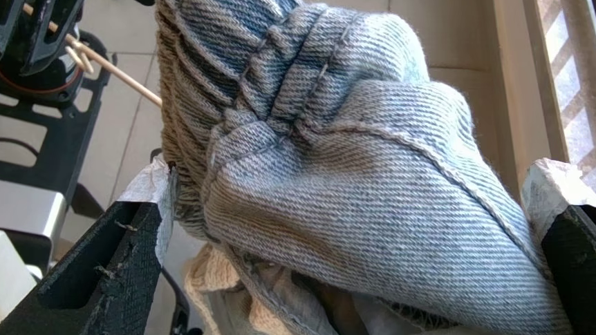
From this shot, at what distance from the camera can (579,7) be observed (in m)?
0.817

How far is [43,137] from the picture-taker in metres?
0.545

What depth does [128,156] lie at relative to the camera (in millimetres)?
1055

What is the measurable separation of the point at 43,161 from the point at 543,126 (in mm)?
752

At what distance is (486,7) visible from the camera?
116.5 centimetres

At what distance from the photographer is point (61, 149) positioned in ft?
1.788

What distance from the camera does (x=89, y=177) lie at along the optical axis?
1.043m

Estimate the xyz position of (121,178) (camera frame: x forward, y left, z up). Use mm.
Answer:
(1032, 400, -26)

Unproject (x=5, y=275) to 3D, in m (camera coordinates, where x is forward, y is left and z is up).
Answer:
(0.325, 0.210, -0.078)

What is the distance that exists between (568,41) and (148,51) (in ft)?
3.217

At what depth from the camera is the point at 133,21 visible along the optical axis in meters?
1.268

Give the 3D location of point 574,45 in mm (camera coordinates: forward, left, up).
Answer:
(809, -510, 224)

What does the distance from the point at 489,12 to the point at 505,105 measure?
0.312 metres

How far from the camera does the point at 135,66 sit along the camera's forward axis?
1185 mm

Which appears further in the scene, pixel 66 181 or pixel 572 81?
pixel 572 81

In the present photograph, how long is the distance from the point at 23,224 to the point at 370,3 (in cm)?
109.2

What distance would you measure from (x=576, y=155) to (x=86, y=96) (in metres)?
0.731

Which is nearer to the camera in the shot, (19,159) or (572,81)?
(19,159)

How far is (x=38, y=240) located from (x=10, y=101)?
0.179 metres

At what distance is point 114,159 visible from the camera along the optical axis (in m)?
1.056
